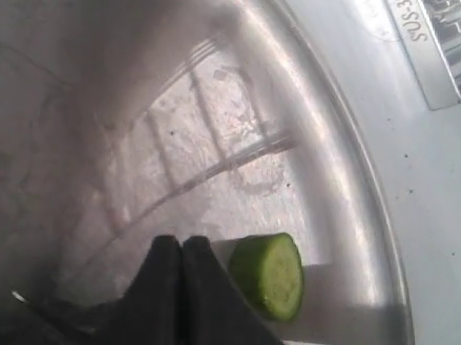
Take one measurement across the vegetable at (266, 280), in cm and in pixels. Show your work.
Real size ~ 2.5 cm
Edges: (266, 235), (266, 318)
Apparent size = 318 - 235 = 83 px
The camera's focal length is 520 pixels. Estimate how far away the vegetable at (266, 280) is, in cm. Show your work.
Depth = focal length * real size / apparent size = 520 * 2.5 / 83 = 15.7 cm
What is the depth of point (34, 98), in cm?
14.3
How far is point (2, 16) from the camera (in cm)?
14.4
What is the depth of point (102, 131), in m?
0.152
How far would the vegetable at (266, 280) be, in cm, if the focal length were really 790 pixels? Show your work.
Depth = focal length * real size / apparent size = 790 * 2.5 / 83 = 23.8 cm
